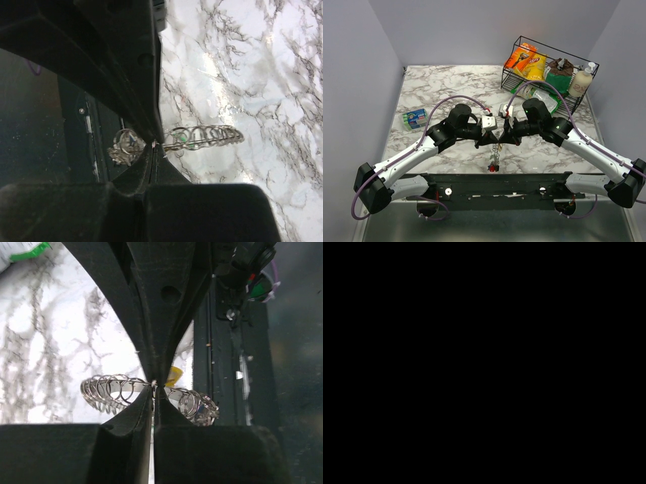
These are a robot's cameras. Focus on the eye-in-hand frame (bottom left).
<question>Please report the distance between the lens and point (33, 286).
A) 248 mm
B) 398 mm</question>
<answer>B)</answer>
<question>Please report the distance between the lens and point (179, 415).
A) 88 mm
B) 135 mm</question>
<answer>A)</answer>
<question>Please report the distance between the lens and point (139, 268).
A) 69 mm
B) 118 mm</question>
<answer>A)</answer>
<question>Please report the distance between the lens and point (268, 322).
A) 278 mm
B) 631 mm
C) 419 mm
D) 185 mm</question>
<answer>C)</answer>
